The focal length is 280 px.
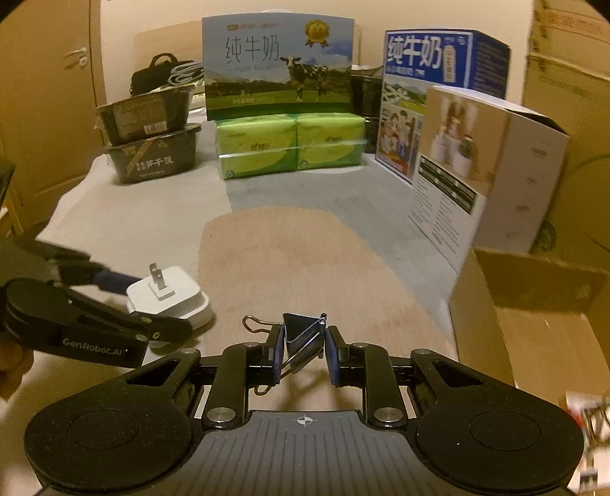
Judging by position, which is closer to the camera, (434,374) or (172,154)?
(434,374)

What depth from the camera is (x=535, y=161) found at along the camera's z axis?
20.2cm

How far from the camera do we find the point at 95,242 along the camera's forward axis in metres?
0.316

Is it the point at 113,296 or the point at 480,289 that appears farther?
the point at 113,296

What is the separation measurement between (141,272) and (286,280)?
15.9cm

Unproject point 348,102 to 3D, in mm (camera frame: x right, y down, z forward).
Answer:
(87, -311, 484)

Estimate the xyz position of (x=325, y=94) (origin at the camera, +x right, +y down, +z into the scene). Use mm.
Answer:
(41, -314, 462)

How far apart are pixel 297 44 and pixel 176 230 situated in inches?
14.71

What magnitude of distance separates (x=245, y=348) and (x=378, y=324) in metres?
0.161

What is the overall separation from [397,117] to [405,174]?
0.105 metres

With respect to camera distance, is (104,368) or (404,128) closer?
(104,368)

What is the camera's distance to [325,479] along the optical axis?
39 mm

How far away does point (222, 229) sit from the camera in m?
0.335

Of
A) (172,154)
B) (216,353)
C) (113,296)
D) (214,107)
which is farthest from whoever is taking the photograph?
(172,154)

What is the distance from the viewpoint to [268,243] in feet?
1.029

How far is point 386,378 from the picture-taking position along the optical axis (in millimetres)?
72

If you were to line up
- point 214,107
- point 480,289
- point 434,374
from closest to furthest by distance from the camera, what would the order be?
point 434,374 → point 480,289 → point 214,107

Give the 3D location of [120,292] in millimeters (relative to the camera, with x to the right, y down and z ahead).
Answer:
(-160, 25, 212)

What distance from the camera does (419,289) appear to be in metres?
0.260

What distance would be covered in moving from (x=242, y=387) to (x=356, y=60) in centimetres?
185.3

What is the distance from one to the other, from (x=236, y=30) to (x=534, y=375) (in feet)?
1.973

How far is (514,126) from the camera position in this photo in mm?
175

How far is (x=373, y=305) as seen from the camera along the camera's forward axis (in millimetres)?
244
